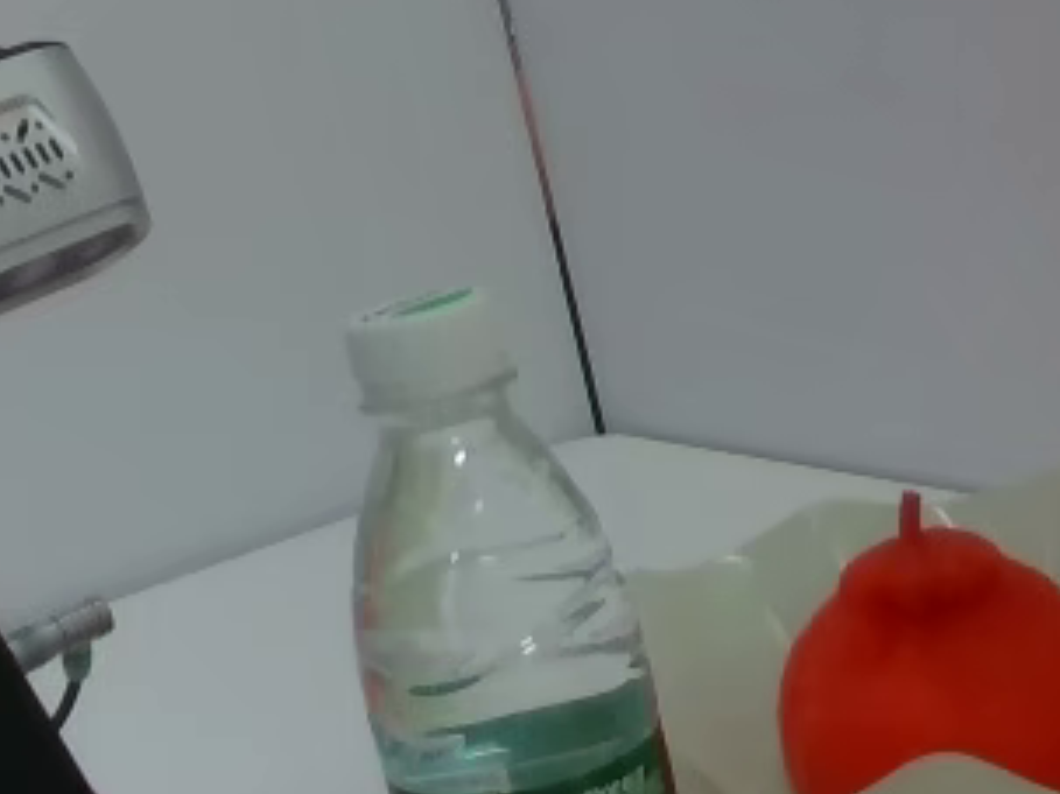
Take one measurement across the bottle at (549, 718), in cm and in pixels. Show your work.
Actual size ≈ 5.8 cm
Endpoints: (379, 756), (656, 695)
Size in pixels = sqrt((656 - 379)^2 + (756 - 695)^2) = 284 px
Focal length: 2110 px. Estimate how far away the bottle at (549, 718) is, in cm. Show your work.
Depth = focal length * actual size / size in pixels = 2110 * 5.8 / 284 = 43.1 cm
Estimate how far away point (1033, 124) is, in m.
0.73
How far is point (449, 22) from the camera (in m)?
1.00
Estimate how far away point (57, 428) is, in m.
0.95
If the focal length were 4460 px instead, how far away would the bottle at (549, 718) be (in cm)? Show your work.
Depth = focal length * actual size / size in pixels = 4460 * 5.8 / 284 = 91.1 cm
